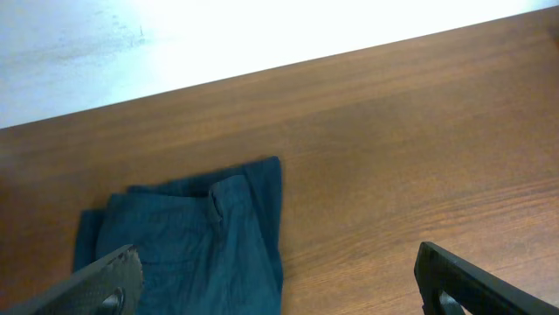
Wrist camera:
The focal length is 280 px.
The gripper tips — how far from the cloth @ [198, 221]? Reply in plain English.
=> 13.0 inches away.
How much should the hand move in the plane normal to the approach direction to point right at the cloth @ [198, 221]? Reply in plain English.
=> Move the gripper 4.5 inches left and 7.3 inches down.
